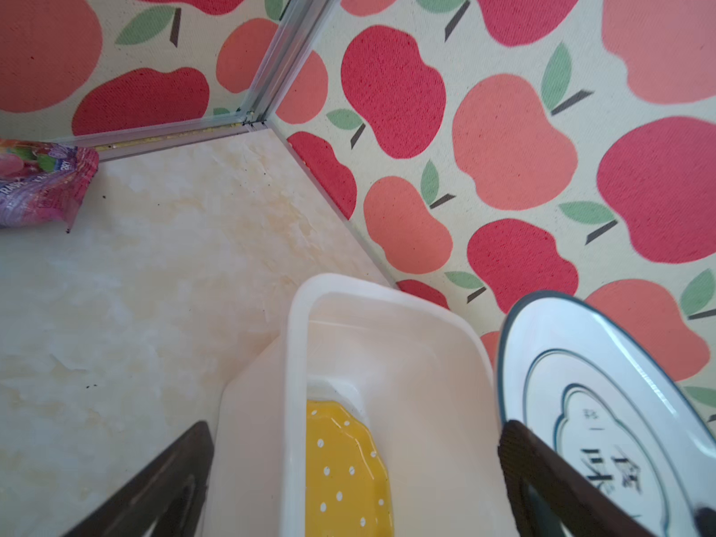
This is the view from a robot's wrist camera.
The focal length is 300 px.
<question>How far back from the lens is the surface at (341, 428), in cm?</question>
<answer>34.6</answer>
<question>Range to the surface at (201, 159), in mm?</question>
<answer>405</answer>
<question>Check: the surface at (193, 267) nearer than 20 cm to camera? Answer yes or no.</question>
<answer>no</answer>
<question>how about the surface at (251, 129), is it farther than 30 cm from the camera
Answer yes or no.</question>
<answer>yes</answer>
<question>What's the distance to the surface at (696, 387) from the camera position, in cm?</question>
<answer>46.2</answer>
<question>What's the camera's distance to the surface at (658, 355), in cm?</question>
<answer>46.5</answer>
